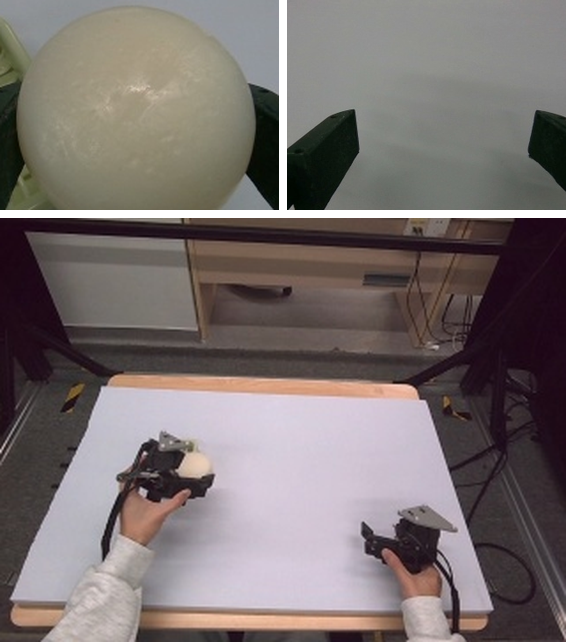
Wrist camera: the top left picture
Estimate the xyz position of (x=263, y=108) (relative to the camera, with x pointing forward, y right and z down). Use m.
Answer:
(0.086, 0.033, 0.001)

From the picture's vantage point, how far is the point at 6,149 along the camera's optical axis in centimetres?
7.4

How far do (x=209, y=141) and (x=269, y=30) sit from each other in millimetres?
195

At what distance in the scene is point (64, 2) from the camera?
22.0cm

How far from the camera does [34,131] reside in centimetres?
7.2

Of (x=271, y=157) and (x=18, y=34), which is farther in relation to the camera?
(x=18, y=34)

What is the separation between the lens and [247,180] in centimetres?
18.5

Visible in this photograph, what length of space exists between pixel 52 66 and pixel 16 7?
6.51 inches

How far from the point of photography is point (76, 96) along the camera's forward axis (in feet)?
0.23

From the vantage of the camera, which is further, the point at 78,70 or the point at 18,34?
the point at 18,34

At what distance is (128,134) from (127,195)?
14mm

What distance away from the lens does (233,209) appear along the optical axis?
0.18 m

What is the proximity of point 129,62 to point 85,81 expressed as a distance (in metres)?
0.01

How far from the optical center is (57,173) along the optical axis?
0.07 m

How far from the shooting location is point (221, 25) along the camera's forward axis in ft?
0.76

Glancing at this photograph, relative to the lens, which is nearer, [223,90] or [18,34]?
[223,90]

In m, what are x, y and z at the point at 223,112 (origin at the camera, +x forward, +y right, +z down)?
(0.076, 0.020, 0.002)

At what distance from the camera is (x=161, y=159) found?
69mm

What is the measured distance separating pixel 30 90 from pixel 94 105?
0.02 metres

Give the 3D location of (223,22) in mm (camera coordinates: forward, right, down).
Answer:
(234, 64, -63)
